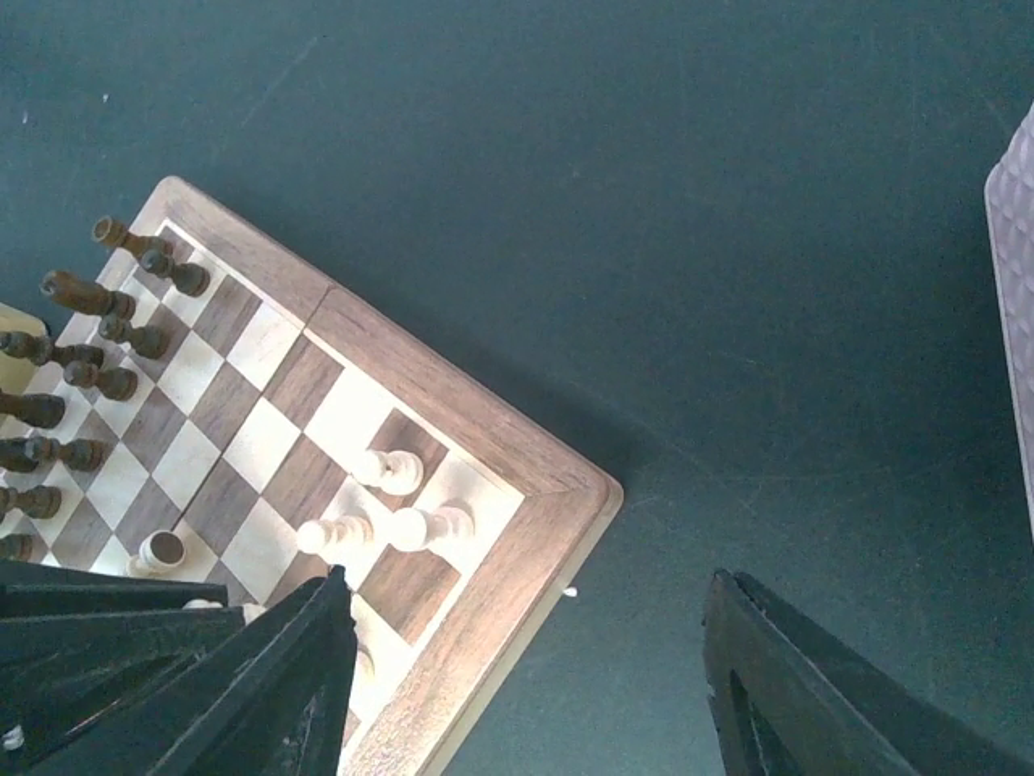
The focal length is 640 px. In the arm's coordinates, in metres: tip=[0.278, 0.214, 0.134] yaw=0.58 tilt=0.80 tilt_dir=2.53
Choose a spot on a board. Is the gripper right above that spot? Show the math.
Board: at (281, 379)
Going straight down, the gripper lands at: (664, 589)
Error right in the image ≈ -0.146 m
Error up in the image ≈ 0.081 m
Image right, in the arm's axes = (cos(yaw), sin(yaw)) = (cos(0.58), sin(0.58)) = (0.836, 0.548)
Image up, in the arm's axes = (-sin(yaw), cos(yaw)) = (-0.548, 0.836)
Move = error right × image right + error up × image up = -0.146 × (0.836, 0.548) + 0.081 × (-0.548, 0.836) = (-0.166, -0.012) m
Goal = tip + move = (0.278, 0.214) + (-0.166, -0.012) = (0.112, 0.202) m
Distance to move = √((-0.166)² + (-0.012)²) = 0.166 m
Lined up (within 0.02 m)? 0.166 ≥ 0.02, so no
